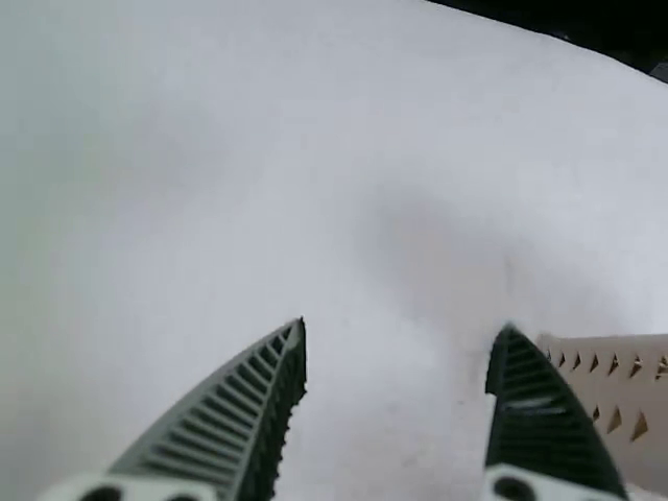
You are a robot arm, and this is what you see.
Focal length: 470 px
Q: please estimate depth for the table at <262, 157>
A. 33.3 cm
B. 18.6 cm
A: A
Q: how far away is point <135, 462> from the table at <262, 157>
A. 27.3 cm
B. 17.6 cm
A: A
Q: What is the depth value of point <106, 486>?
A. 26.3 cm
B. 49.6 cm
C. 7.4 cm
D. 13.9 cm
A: C
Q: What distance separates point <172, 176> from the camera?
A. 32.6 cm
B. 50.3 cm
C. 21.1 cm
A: A
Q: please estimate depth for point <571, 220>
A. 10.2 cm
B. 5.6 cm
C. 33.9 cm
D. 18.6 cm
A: C
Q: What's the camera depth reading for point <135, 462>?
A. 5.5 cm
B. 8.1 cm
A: B
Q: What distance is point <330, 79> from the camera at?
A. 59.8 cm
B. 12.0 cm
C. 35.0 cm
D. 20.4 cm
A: C
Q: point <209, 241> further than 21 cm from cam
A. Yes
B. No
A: A
